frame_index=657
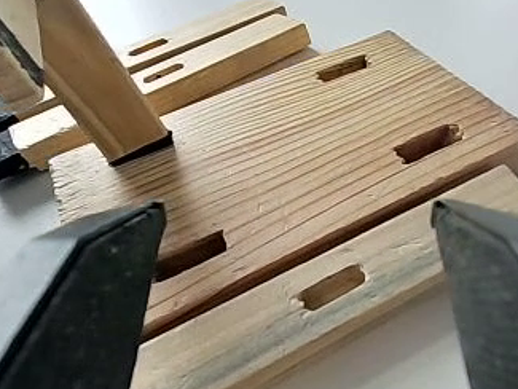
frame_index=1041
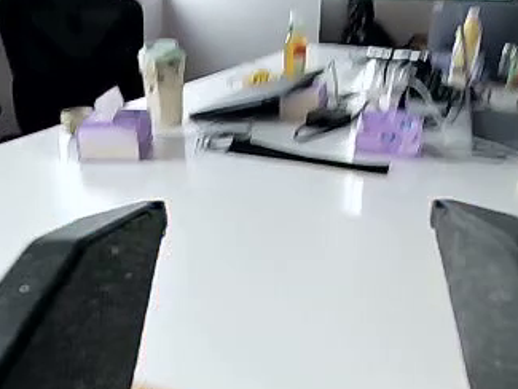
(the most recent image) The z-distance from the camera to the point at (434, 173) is 73.2 cm.
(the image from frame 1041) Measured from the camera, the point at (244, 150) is 82.4 cm away.
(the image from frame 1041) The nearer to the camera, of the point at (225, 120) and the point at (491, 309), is the point at (491, 309).
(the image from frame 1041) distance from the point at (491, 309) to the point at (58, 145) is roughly 86.1 cm
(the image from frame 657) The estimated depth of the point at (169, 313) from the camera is 19.4 cm.
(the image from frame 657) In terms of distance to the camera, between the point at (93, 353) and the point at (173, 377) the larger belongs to the point at (173, 377).
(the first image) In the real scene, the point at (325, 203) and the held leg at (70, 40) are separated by 13.0 cm, point to point.
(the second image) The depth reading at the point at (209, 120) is 98.6 cm.
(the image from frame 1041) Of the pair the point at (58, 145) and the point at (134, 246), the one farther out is the point at (58, 145).
